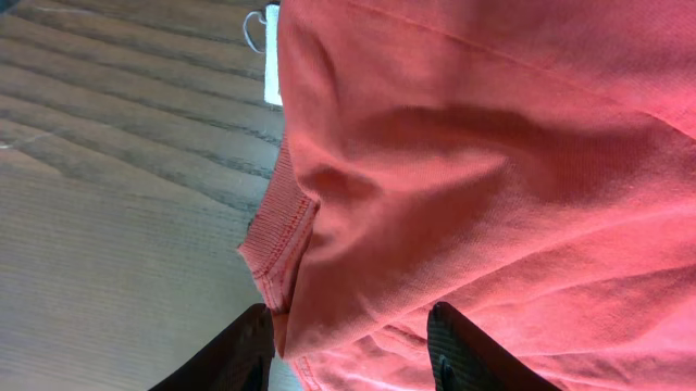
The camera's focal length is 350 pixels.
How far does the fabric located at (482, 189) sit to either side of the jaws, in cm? About 4.4 centimeters to the right.
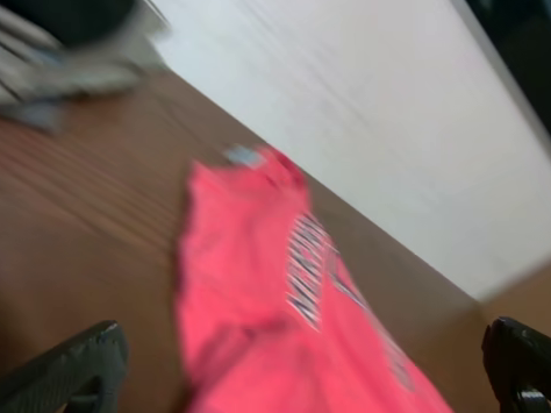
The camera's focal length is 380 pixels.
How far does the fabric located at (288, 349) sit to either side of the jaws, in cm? About 1.5 centimeters to the left.
